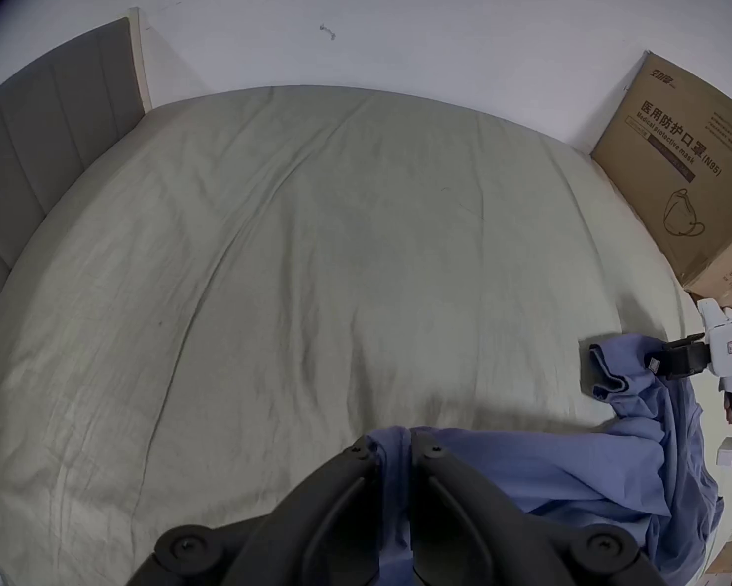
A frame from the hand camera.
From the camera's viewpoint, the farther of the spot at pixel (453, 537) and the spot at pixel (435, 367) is the spot at pixel (435, 367).
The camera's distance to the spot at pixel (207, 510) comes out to 144 millimetres.
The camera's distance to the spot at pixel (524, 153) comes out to 541 millimetres.
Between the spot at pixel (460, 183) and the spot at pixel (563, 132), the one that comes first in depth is the spot at pixel (460, 183).
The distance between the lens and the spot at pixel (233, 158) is 391 millimetres.
